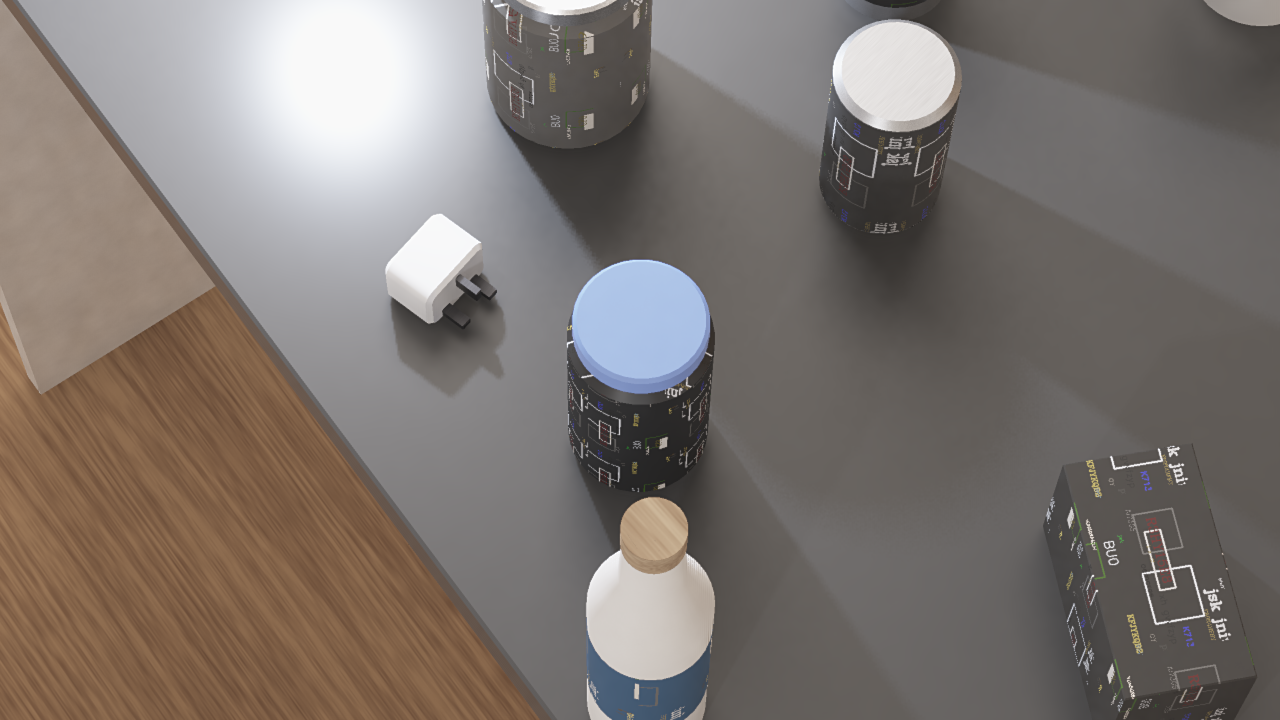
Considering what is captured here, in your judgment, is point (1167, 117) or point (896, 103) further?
point (1167, 117)

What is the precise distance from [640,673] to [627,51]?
35.7cm

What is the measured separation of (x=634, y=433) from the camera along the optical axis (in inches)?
64.56

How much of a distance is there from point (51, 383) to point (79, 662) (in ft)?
0.800

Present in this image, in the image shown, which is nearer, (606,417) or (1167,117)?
(606,417)

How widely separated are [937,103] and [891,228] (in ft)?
0.373

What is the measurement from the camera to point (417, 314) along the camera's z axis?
5.734ft

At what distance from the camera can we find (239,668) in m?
2.632

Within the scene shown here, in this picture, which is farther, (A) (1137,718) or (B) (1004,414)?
(B) (1004,414)

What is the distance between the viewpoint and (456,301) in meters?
1.760

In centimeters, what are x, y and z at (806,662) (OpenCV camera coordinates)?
(8.5, 15.4, 167.7)

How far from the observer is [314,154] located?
1.796 m

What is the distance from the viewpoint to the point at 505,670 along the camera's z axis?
1697 millimetres

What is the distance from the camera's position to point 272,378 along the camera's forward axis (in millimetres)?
2739

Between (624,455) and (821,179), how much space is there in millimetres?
210

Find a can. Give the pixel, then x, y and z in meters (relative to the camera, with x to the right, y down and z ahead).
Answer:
(889, 125), at (0.126, -0.119, 1.671)

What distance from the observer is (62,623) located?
2.646 meters

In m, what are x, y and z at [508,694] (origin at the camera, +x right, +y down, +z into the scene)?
(-0.105, 0.266, 2.626)

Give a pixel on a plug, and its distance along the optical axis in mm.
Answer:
[438,272], 1729 mm
